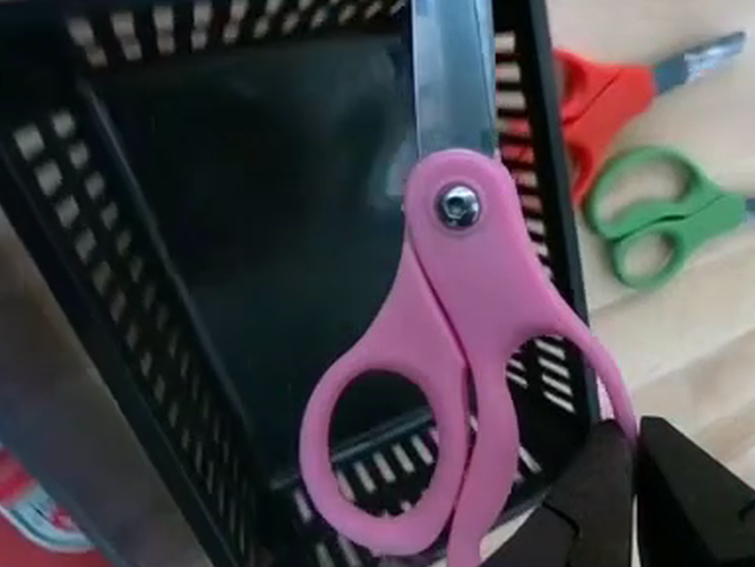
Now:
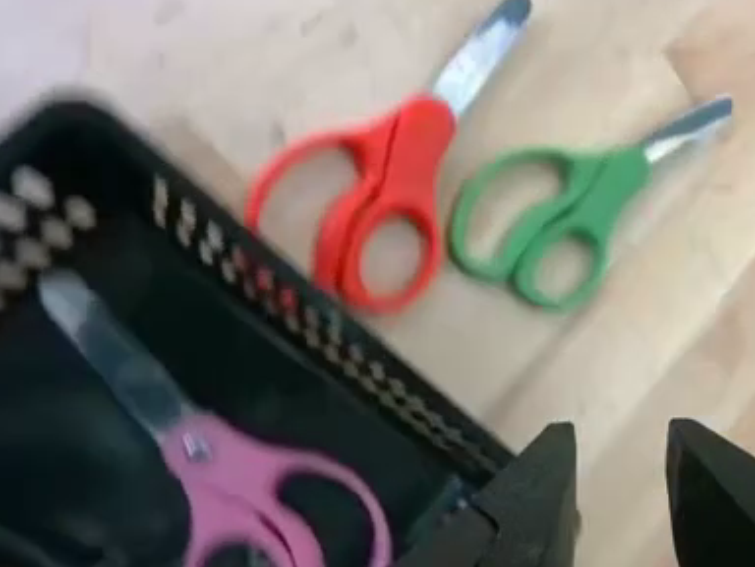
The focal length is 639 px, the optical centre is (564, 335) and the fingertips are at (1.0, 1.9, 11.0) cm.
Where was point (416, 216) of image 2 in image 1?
[581, 154]
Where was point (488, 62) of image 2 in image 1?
[694, 71]
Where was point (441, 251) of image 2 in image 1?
[580, 191]
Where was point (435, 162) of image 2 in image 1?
[621, 122]
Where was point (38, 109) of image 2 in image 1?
out of view
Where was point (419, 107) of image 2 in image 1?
[636, 75]
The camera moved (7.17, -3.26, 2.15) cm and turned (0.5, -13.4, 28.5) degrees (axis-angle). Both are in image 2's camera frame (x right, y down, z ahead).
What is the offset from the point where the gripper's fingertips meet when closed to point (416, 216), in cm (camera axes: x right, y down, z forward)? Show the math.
Same point in image 1: (581, 154)
Lens distortion: small
With the camera's turn undone = (581, 154) rotated by (-0.5, 13.4, -28.5) degrees = (638, 134)
Shift in x = 638 - 416 = 222 px
Pixels from centre = 638 - 564 = 74 px
Depth = (focal length × move right - pixels from centre × move ahead) / shift = (639 × 7.17 - 74 × 2.15) / 222 = (4581.63 - 159.1) / 222 = 4422.53 / 222 = 19.9 cm
Right of the camera = (x - centre x) × depth / focal length = (416 - 564) × 19.9 / 639 = -4.6 cm
Down from the camera = (y - centre y) × depth / focal length = (216 - 335) × 19.9 / 639 = -3.7 cm
From the fingertips = (right, down, depth) - fingertips = (-4.6, -3.7, 19.9) - (1.0, 1.9, 11.0) = (-5.6, -5.6, 8.9) cm
Between the fingers? no
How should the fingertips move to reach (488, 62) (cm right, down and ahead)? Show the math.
Same point in image 1: (694, 71)
Lens distortion: small
With the camera's turn undone = (694, 71) rotated by (-0.5, 13.4, -28.5) degrees = (700, -5)
Shift in x = 700 - 488 = 212 px
Pixels from centre = 700 - 564 = 136 px
Depth = (focal length × move right - pixels from centre × move ahead) / shift = (639 × 7.17 - 136 × 2.15) / 212 = (4581.63 - 292.4) / 212 = 4289.23 / 212 = 20.2 cm
Right of the camera = (x - centre x) × depth / focal length = (488 - 564) × 20.2 / 639 = -2.4 cm
Down from the camera = (y - centre y) × depth / focal length = (62 - 335) × 20.2 / 639 = -8.6 cm
From the fingertips = (right, down, depth) - fingertips = (-2.4, -8.6, 20.2) - (1.0, 1.9, 11.0) = (-3.4, -10.5, 9.2) cm
Between the fingers? no
